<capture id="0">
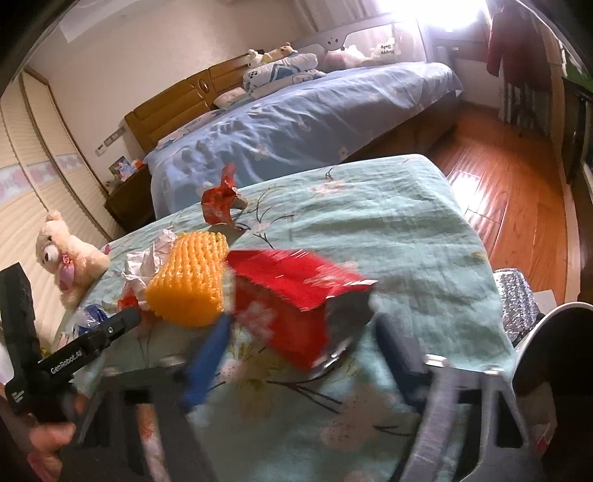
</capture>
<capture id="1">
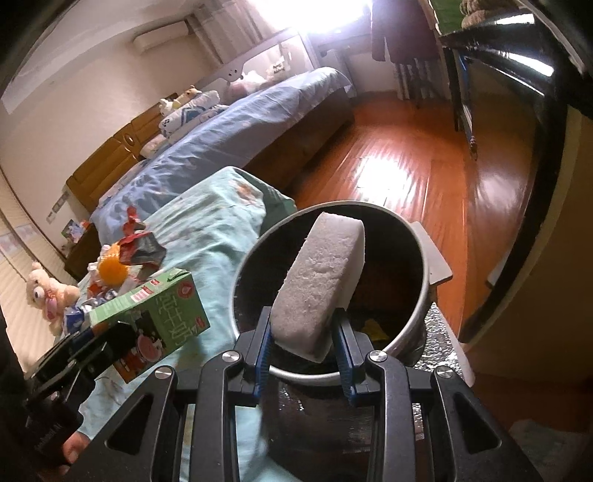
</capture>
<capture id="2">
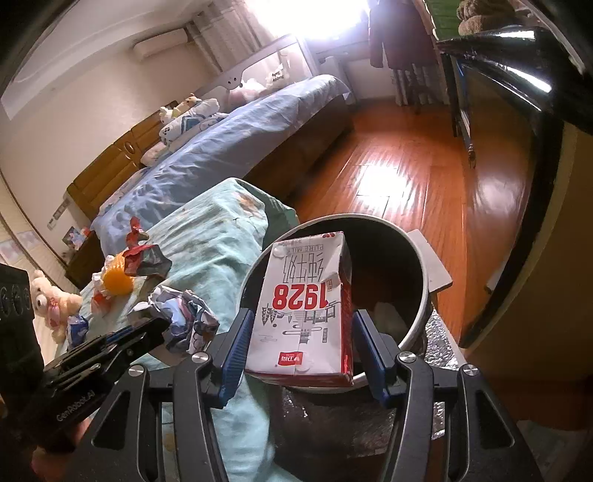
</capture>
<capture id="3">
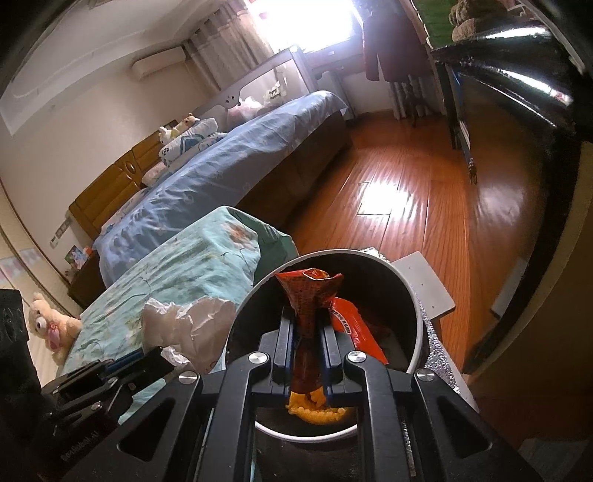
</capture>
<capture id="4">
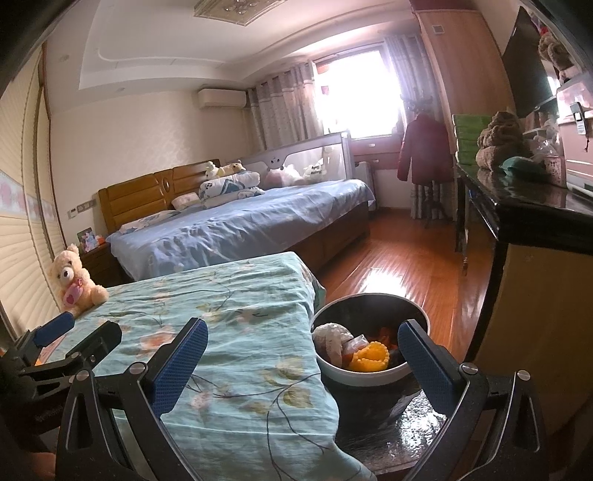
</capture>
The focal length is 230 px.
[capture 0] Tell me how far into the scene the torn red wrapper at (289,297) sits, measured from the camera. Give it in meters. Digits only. 0.095
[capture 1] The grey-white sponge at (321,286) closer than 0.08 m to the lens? no
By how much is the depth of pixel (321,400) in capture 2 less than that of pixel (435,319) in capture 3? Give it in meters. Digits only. 0.189
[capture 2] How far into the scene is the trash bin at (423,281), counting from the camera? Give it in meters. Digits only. 0.171
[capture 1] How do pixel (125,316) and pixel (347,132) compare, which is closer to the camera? pixel (125,316)
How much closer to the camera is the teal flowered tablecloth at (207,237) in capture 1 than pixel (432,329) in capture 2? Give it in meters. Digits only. 0.085
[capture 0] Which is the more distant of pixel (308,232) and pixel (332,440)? pixel (308,232)
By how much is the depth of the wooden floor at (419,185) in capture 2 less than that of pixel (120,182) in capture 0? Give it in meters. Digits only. 0.651
